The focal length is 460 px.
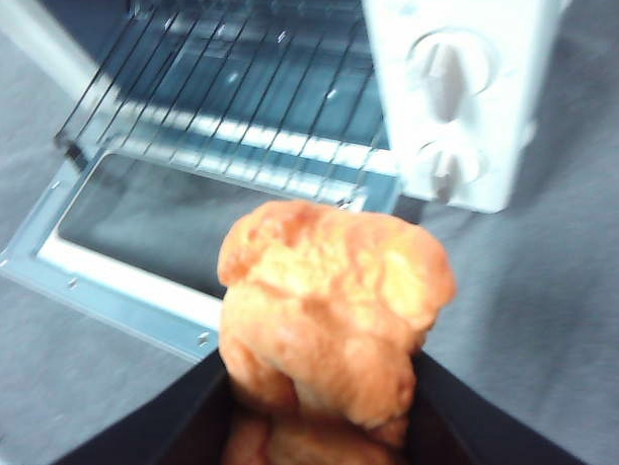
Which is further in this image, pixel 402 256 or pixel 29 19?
pixel 29 19

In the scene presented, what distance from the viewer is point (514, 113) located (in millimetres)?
212

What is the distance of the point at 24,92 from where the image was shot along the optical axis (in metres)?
0.55

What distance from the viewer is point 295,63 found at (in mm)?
401

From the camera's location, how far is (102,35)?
390 mm

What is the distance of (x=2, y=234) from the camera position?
1.475 ft

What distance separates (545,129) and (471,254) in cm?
11.8

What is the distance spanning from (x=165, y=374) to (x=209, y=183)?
0.17 m

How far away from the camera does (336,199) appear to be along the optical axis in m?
0.33

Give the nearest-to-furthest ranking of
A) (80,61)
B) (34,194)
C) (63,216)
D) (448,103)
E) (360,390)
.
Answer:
(360,390), (448,103), (80,61), (63,216), (34,194)

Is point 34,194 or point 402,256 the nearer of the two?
point 402,256

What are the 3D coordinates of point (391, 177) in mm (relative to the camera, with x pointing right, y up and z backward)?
(57, 38, -316)

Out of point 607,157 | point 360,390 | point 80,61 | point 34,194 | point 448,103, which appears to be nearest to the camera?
point 360,390

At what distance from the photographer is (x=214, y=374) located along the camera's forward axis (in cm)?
9.6

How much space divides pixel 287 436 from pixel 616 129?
0.35m

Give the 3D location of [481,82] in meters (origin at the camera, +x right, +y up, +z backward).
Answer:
(0.075, 0.066, -0.200)

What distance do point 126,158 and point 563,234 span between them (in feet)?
1.27

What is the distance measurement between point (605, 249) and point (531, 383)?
0.335 feet

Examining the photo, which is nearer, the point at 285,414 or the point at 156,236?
the point at 285,414

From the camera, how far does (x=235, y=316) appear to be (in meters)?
0.09

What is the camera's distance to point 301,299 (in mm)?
87

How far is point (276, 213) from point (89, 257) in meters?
0.31

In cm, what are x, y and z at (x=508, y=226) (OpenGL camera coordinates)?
(14.0, 0.4, -32.1)
